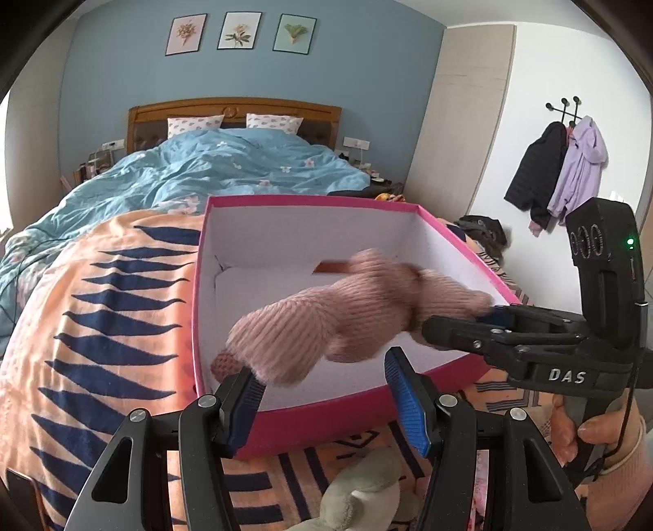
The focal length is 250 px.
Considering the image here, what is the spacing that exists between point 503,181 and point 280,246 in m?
1.736

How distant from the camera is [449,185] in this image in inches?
69.47

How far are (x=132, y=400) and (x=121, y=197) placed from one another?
0.896m

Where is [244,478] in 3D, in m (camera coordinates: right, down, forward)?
(-0.064, 0.143, 0.143)

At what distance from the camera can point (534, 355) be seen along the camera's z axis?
8.4 cm

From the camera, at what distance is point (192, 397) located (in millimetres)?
177

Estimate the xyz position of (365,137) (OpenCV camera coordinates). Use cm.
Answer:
(31.7, -132.5, 191.2)

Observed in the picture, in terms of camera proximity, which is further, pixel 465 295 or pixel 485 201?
pixel 485 201

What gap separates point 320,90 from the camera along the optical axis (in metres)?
1.559

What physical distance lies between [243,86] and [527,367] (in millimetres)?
2188

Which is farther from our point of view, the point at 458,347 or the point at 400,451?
the point at 400,451

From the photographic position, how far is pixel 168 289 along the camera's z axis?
10.42 inches

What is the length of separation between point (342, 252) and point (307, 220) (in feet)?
0.253

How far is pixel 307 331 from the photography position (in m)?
0.102

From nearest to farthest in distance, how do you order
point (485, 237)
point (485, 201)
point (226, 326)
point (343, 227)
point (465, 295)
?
point (465, 295) < point (226, 326) < point (343, 227) < point (485, 237) < point (485, 201)

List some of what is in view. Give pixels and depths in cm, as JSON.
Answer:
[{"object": "grey-green plush", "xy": [363, 490], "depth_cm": 11.2}, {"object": "blue duvet", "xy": [229, 168], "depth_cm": 98.9}, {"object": "pink crocheted plush animal", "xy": [347, 315], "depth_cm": 12.1}]

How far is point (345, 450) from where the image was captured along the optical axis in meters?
0.178

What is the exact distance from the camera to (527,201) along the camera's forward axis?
1071mm
